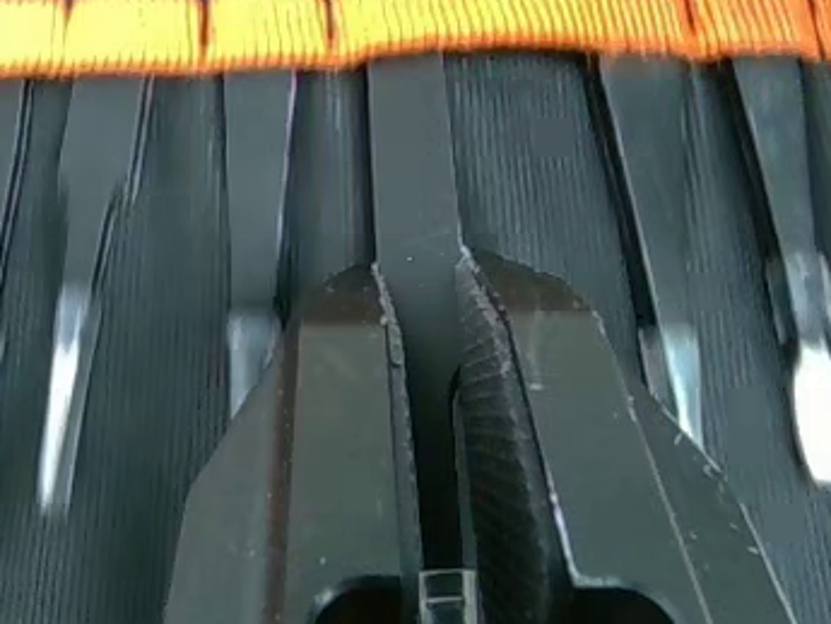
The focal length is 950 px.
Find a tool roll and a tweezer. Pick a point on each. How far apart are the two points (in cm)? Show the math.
Tool roll: at (249, 261), depth ≈ 10.6 cm
Tweezer: at (109, 109), depth ≈ 11.0 cm
Difference across the image ≈ 2.4 cm
Depth difference = 11.0 − 10.6 = 0.4 cm
Total distance = √(difference across the image² + depth difference²) = √(2.4² + 0.4²) = 2.4 cm
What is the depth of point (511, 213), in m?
0.11
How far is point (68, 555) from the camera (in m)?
0.10
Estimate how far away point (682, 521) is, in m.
0.06
